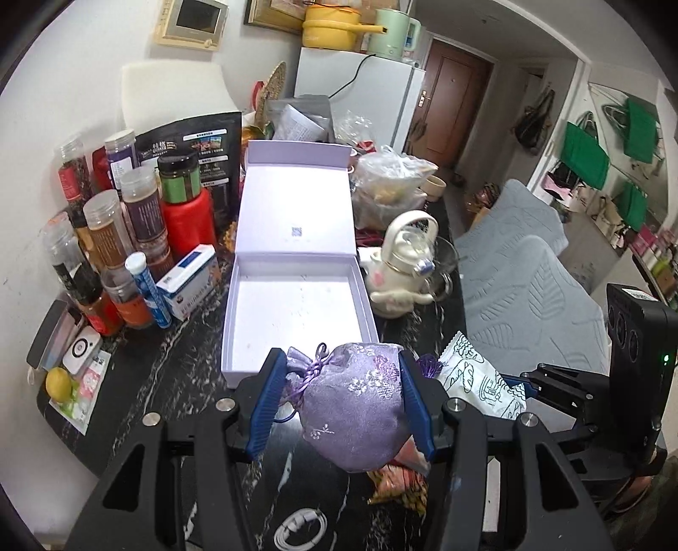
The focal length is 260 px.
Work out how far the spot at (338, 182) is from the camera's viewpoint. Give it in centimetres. Its depth is about 53 centimetres.
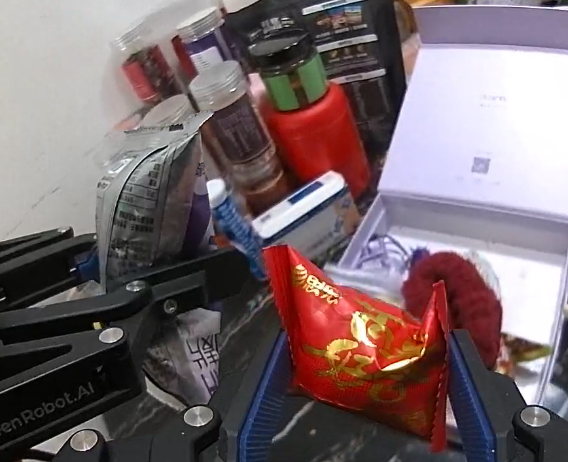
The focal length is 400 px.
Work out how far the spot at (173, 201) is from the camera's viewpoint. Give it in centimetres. Its depth is about 13 centimetres.
